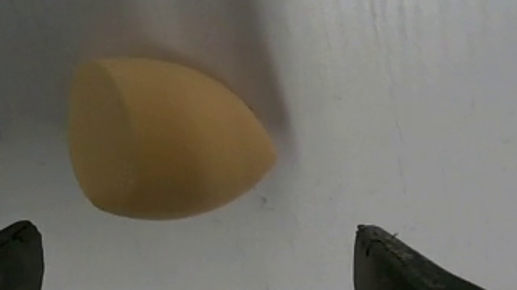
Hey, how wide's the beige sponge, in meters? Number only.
0.037
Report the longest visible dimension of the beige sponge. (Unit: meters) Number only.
0.052
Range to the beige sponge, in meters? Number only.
0.139
